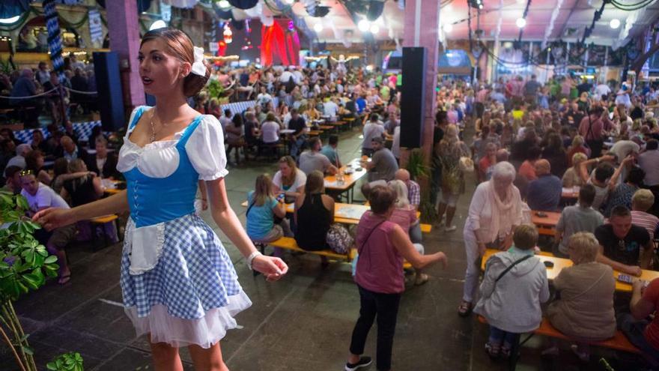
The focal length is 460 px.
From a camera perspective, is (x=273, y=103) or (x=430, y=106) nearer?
(x=430, y=106)

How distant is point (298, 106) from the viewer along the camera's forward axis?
13.1 m

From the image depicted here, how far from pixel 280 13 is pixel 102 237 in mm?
9846

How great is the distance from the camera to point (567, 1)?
1652 centimetres

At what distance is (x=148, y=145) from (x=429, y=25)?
19.6ft

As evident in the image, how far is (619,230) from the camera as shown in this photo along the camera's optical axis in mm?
3676

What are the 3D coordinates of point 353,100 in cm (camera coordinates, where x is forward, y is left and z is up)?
(1625, -83, 297)

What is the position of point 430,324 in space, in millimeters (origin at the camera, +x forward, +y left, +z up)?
(3904, -850, -1169)

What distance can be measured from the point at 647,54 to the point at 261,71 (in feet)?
42.6

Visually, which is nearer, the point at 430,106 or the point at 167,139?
the point at 167,139

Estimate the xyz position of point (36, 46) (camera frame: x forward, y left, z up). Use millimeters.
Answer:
(14805, 9384, 4434)

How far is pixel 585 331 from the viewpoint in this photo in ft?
9.95

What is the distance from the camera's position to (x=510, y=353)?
341 centimetres

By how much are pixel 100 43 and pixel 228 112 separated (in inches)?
344

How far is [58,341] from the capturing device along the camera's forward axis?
3697 millimetres

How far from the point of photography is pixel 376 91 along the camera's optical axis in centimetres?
1822

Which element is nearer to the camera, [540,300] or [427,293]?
[540,300]

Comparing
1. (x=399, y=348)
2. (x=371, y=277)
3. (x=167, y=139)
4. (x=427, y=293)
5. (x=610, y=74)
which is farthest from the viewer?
(x=610, y=74)

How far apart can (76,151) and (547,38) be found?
65.0 ft

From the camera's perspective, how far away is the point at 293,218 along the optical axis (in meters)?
5.40

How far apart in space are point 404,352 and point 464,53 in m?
24.0

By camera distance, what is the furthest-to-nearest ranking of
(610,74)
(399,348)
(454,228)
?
(610,74)
(454,228)
(399,348)

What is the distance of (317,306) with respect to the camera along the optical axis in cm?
421
